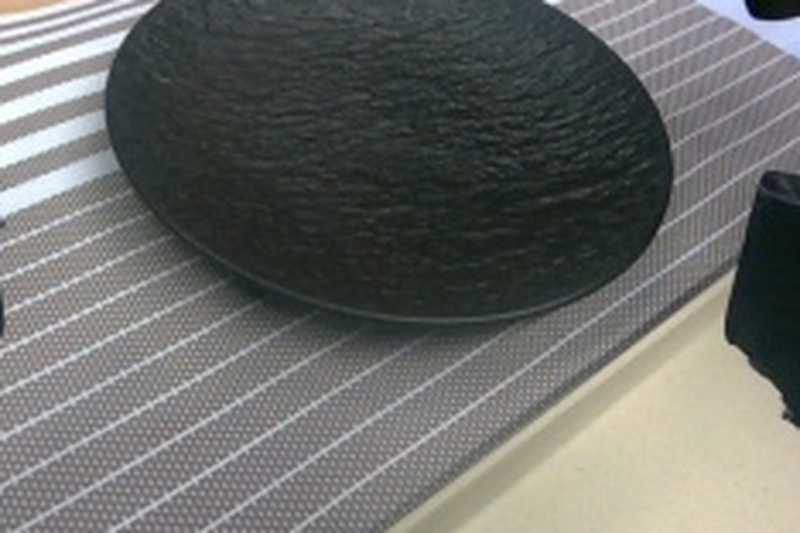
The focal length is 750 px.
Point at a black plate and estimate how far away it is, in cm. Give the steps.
Pixel: (388, 134)
Endpoints: (107, 89), (667, 182)
Apparent size = √((667 - 107)² + (182 - 89)²) = 568 px
Physical size ≈ 20.1 cm
Distance = focal length · physical size / apparent size = 750 · 20.1 / 568 = 26.5 cm
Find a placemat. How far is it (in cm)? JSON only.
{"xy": [200, 432], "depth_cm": 20.4}
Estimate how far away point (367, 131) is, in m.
0.286
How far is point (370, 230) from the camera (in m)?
0.248
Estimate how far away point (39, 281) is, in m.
0.235
